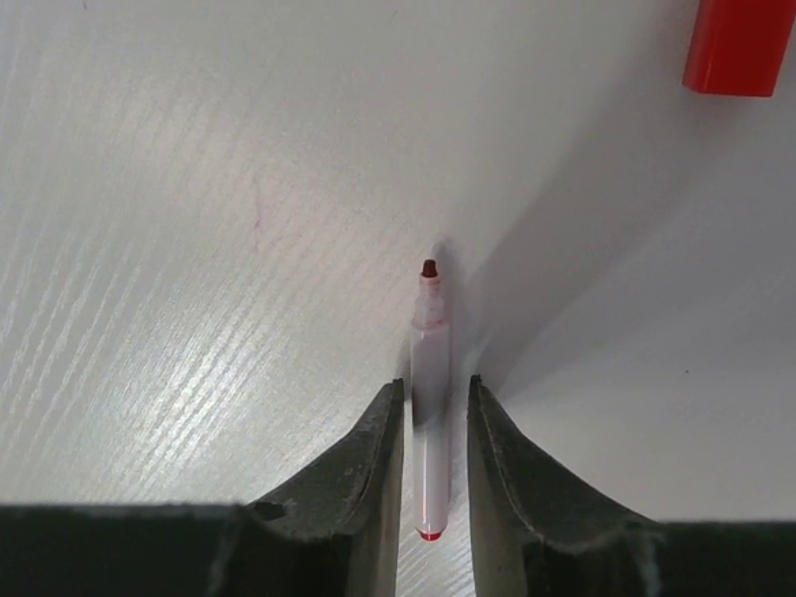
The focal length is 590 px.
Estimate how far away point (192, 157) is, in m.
0.13
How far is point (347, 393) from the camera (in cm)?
15.7
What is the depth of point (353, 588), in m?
0.06
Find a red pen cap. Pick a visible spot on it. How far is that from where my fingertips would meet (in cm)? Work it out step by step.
Where the fingertips would meet: pixel (436, 393), depth ≈ 14.9 cm
Red pen cap: pixel (739, 41), depth ≈ 9.6 cm
Forward = object depth - fingertip depth = 9.6 - 14.9 = -5.3 cm
Right of the fingertips ≈ 5.0 cm
Down from the fingertips ≈ -6.4 cm
Total distance = √(forward² + right² + down²) = √((-5.3)² + 5.0² + (-6.4)²) = 9.7 cm
